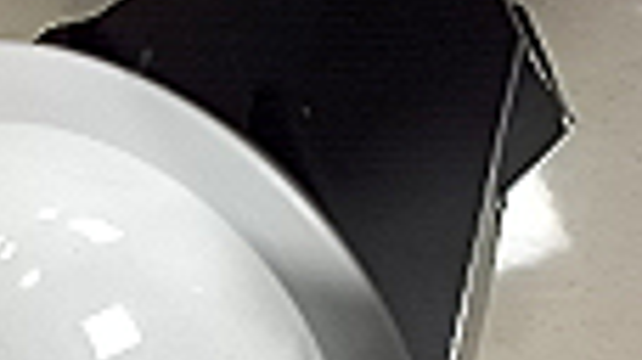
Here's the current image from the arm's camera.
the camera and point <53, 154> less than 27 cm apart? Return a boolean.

True

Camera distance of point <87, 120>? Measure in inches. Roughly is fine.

Estimated at 5 in.

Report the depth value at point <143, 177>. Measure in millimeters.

149 mm from the camera.

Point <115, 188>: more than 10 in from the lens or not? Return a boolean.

False

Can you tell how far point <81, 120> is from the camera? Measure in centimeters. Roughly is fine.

It's roughly 14 cm from the lens.

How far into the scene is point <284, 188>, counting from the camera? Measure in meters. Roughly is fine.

The depth is 0.13 m.

